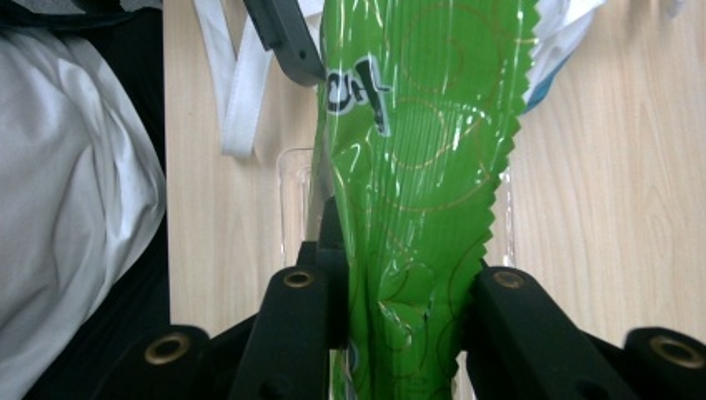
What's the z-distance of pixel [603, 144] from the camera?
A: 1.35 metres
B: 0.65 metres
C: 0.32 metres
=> C
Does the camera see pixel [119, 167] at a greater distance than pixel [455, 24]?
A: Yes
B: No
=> A
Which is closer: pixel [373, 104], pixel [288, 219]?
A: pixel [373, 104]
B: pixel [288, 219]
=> A
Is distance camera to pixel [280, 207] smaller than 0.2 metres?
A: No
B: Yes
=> A
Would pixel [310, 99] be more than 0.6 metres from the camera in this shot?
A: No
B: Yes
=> A
